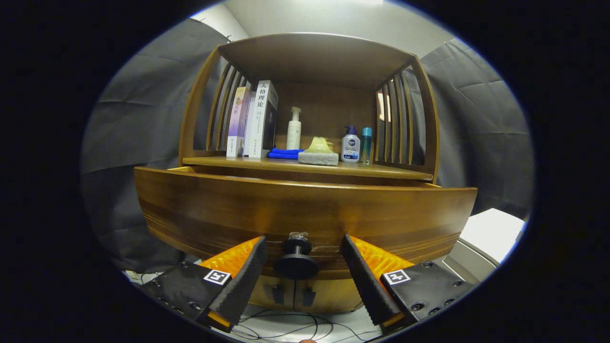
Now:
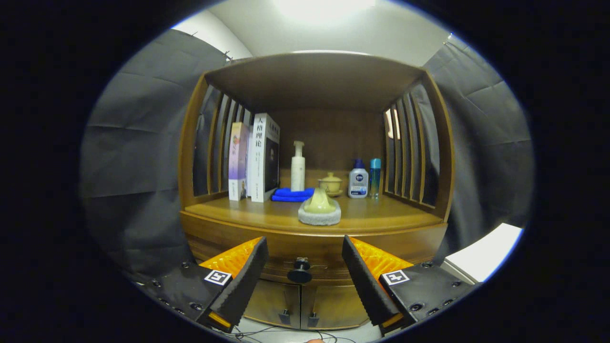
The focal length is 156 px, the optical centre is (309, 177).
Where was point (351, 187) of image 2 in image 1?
[344, 151]
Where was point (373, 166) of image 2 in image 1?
[365, 133]
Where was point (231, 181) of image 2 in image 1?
[231, 137]
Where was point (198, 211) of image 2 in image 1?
[198, 160]
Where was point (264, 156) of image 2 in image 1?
[265, 116]
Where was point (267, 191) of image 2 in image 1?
[264, 149]
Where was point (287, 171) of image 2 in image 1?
[283, 136]
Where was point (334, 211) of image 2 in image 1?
[333, 153]
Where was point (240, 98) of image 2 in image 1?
[244, 70]
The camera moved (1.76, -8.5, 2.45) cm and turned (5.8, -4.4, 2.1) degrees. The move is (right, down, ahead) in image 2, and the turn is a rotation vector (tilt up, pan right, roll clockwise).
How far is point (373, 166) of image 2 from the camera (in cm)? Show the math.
Match in image 1: (365, 133)
Lens distortion: too large to triangulate
Depth ≈ 46.2 cm
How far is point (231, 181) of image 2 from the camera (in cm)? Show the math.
Match in image 1: (231, 137)
Lens distortion: too large to triangulate
Depth ≈ 37.4 cm
